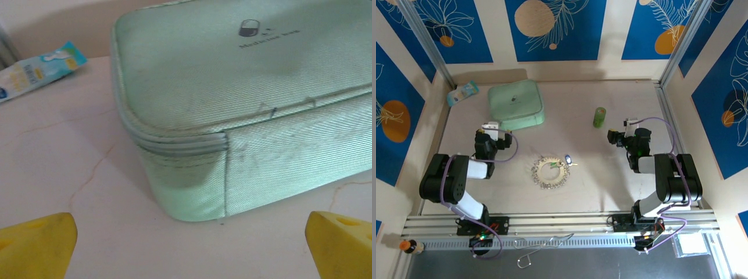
Along the gripper's pointing direction, would the small blue-white packet at (38, 75) lie beyond a 200 mm advance?
Answer: Yes.
Shift the hand to face the mint-green square case at (244, 110): how much over and up or down, in mm? A rough figure will do. Number only. Count right and down as positive.
Answer: (29, -33)
Please estimate how far the mint-green square case at (244, 110) lies ahead of the gripper tips along its pointing axis. Measure in mm. A rough figure will do. Number only.
Answer: 48
For the small blue-white packet at (38, 75), what's the left/right correction for the gripper, in mm? A rough figure will do. Number only. Positive means right.
Answer: -228
